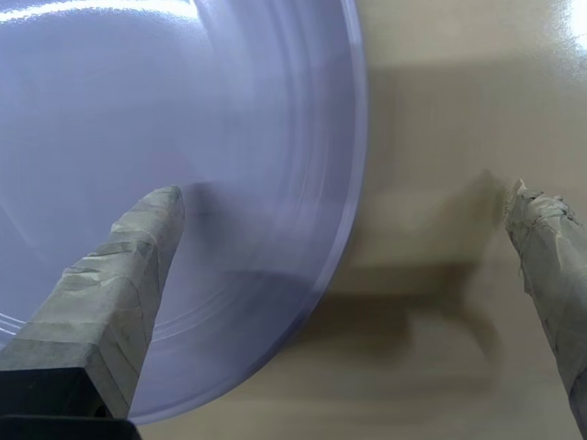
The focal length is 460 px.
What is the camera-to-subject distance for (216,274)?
5.92 inches

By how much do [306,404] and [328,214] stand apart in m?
0.081

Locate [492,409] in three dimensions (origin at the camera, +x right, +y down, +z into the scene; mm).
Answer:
(73, 70, 162)

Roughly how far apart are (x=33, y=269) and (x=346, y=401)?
0.124 meters

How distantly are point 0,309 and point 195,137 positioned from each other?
99mm

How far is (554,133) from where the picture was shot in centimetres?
12.7

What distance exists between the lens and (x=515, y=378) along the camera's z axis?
156 mm

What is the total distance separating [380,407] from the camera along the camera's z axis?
168 millimetres

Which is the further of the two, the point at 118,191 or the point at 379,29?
the point at 118,191

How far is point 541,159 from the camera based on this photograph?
13.0 centimetres

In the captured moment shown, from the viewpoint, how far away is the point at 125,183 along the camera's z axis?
0.500 feet

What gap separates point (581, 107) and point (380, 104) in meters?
0.056

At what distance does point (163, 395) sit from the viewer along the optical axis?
0.151 metres

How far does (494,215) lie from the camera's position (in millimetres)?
138

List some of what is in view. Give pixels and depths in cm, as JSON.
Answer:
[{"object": "beige counter", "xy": [494, 77], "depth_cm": 12.5}, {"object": "lilac plate", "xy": [71, 147], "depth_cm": 15.2}]

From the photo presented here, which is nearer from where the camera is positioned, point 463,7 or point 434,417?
point 463,7

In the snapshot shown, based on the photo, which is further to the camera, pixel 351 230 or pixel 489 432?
pixel 489 432

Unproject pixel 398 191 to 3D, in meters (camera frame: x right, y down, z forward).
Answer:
(0.033, -0.009, 0.139)
